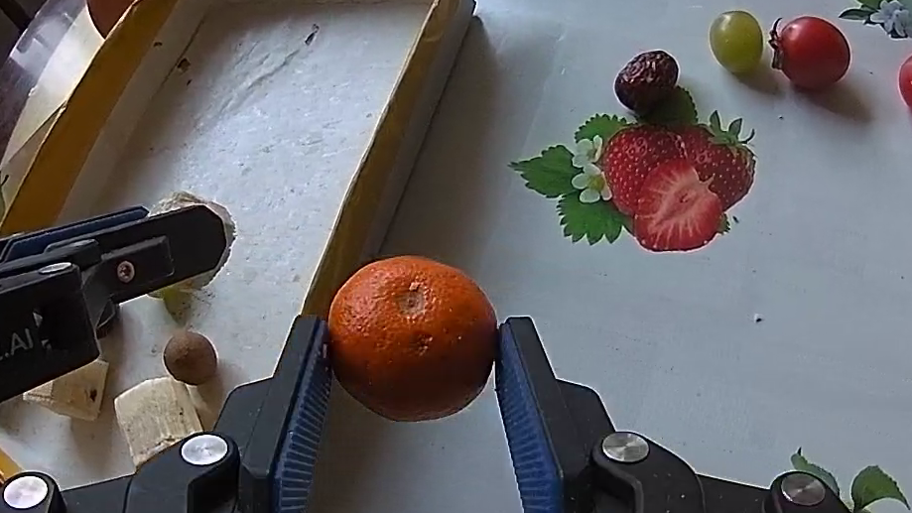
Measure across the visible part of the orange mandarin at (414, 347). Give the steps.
True size: about 3.4 cm
Edges: (406, 255), (422, 421)
Size in the image = sqrt((422 - 406)^2 + (421 - 255)^2) = 167 px
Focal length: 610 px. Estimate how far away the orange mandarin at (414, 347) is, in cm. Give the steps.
Depth = focal length * true size / size in the image = 610 * 3.4 / 167 = 12.4 cm
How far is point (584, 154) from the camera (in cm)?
23.8
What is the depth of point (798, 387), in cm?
16.1
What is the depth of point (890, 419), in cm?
14.0
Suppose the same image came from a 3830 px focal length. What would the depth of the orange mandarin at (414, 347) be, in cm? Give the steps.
Depth = focal length * true size / size in the image = 3830 * 3.4 / 167 = 78.0 cm
